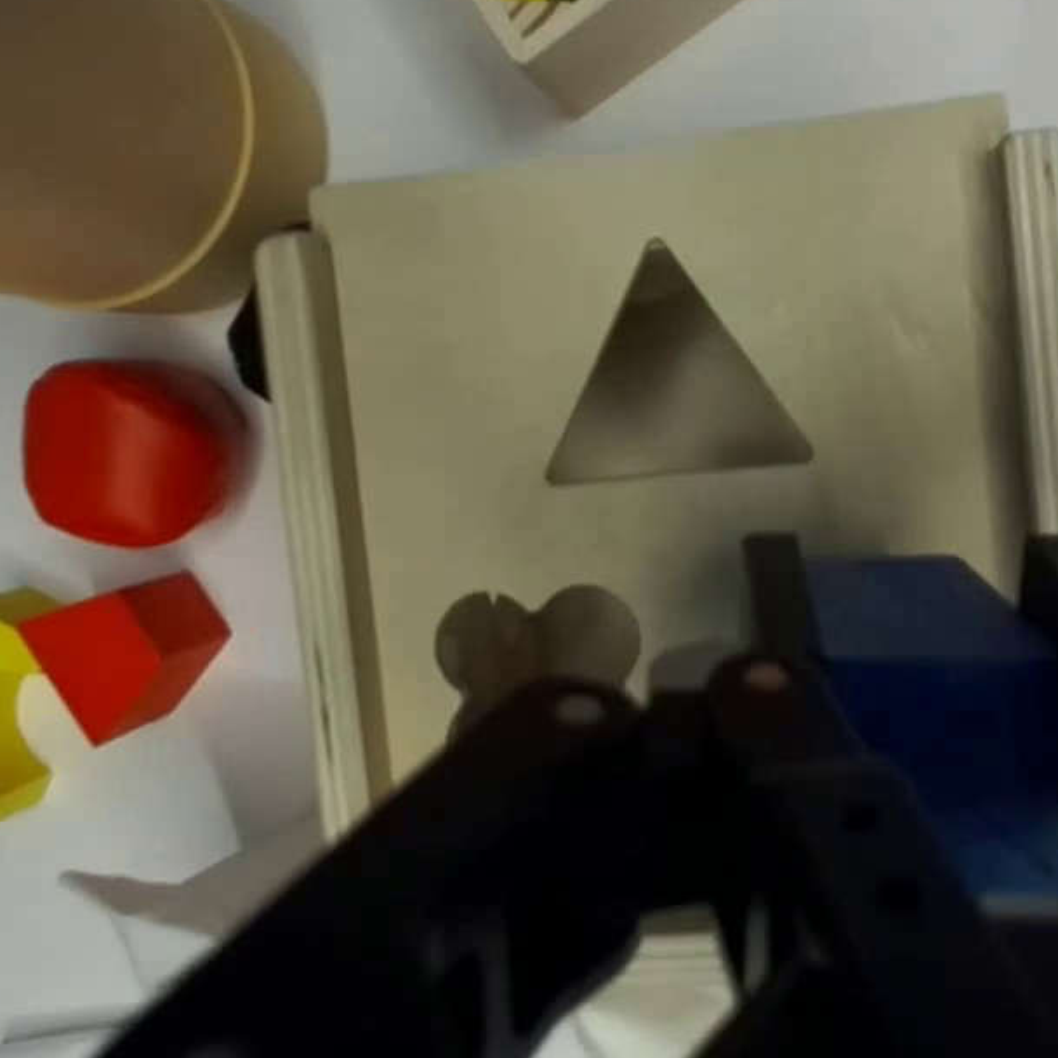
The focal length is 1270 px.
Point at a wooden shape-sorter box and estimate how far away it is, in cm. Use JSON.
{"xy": [633, 358], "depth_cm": 22.7}
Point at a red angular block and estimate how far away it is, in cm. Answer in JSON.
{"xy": [122, 645], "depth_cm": 33.9}
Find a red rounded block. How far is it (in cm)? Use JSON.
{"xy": [138, 428], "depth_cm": 33.3}
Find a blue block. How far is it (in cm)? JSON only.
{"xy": [949, 685], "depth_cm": 14.3}
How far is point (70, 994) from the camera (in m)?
0.393
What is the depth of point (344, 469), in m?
0.231
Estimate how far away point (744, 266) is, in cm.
22.4
